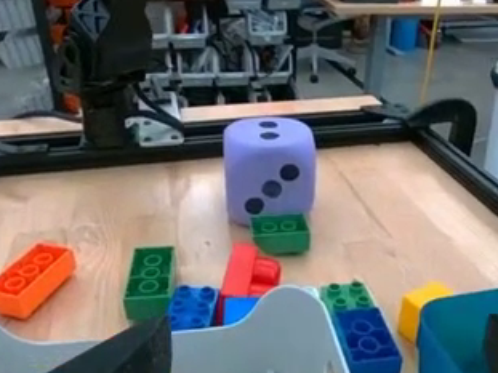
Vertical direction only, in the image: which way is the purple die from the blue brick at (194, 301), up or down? up
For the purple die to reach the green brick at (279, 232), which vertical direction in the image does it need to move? down
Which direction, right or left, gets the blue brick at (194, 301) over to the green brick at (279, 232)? right
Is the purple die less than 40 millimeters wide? no
